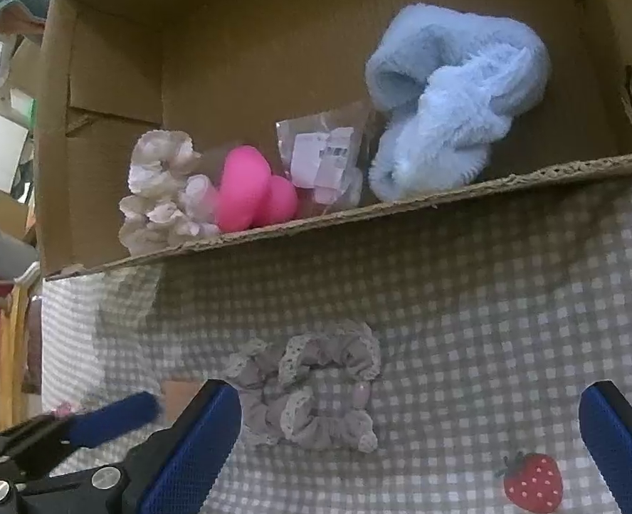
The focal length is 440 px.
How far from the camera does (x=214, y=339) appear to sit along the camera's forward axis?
8.76 inches

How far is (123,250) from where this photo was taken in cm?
25.6

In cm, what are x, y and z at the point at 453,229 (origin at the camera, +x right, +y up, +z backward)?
(5.3, 1.1, -16.4)

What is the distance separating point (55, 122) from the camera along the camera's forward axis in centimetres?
21.7

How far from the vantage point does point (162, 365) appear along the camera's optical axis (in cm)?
24.1

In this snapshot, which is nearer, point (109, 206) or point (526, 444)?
point (526, 444)

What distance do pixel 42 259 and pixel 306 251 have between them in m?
0.148

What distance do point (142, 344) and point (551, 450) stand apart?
225 millimetres

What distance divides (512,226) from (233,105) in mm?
185

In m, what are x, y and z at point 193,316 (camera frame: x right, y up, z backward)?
(-0.068, -0.032, -0.234)

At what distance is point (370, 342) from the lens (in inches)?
6.84

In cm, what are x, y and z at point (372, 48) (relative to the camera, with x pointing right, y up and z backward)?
(2.6, 11.0, -21.2)

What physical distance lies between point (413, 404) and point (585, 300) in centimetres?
7.7

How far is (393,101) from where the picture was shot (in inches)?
6.76

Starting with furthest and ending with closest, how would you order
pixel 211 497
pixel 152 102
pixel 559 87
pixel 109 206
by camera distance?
pixel 152 102
pixel 109 206
pixel 211 497
pixel 559 87

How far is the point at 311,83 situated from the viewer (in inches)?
9.08

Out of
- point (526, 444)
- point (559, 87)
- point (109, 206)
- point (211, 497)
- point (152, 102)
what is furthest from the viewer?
point (152, 102)

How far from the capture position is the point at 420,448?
0.157m

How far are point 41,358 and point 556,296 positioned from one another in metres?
0.418

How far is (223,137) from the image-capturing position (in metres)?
0.263

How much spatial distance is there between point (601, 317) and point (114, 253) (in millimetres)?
255

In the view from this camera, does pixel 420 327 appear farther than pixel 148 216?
No

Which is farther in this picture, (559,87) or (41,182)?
(41,182)
